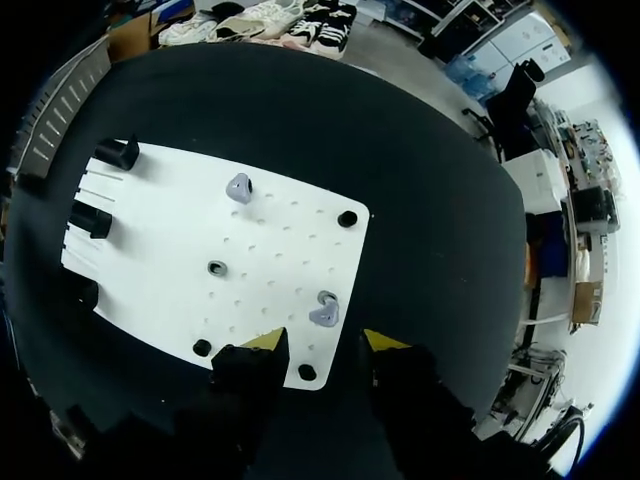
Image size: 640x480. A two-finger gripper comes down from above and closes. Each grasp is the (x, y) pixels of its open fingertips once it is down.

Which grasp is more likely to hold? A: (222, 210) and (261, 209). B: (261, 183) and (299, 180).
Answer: A

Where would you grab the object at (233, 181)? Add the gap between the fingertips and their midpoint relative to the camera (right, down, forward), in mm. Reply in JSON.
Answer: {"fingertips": [[218, 198], [267, 199]], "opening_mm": 35, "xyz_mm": [-56, -36, 135]}

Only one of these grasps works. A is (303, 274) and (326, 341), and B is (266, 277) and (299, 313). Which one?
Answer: A

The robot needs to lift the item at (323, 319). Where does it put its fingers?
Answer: [[312, 283], [319, 331]]

